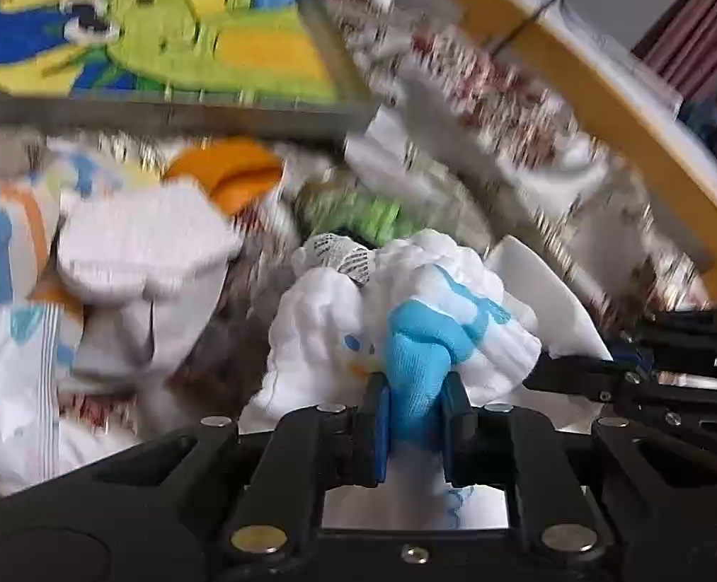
(1) how far away is the point at pixel (6,245) from the camera in this shot
Solution: 182 mm
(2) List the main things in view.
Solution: black gripper, cloth items, wooden edge, cartoon picture
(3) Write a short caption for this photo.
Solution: A robotic gripper pinches a piece of fabric above a jumbled pile.
(4) What is the distance between the point at pixel (587,75) and the point at pixel (6,245), measured point to point?
Solution: 613 mm
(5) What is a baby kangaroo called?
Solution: a joey
(6) How far are the surface at (189,75) and the point at pixel (148,237) from each other?
Solution: 252 mm
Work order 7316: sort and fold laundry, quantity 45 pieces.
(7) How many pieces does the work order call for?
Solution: The work order calls for 45 pieces.
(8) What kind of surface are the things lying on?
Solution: a red and white patterned surface
